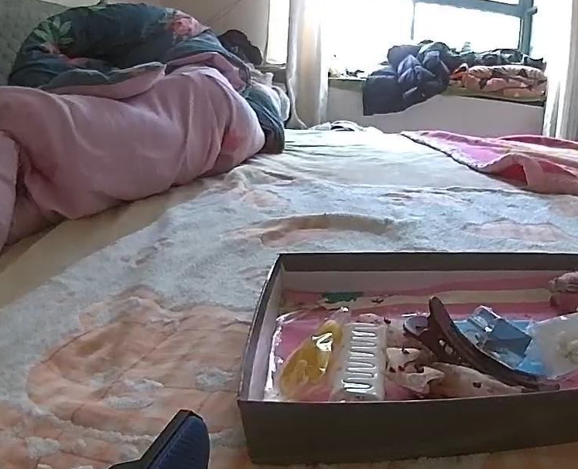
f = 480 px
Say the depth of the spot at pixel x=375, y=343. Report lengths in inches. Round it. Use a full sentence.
The spot at pixel x=375, y=343 lies at roughly 10 in from the camera.
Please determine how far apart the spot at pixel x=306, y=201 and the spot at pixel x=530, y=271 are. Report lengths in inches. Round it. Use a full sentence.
A string stretched from the spot at pixel x=306, y=201 to the spot at pixel x=530, y=271 would measure 16 in.
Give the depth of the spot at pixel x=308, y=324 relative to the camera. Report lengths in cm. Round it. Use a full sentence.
The spot at pixel x=308, y=324 has a depth from the camera of 37 cm.
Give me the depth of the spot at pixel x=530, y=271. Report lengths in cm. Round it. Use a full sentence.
The distance from the camera to the spot at pixel x=530, y=271 is 41 cm.
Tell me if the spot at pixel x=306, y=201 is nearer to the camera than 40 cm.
No
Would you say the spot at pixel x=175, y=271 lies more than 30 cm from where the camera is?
Yes
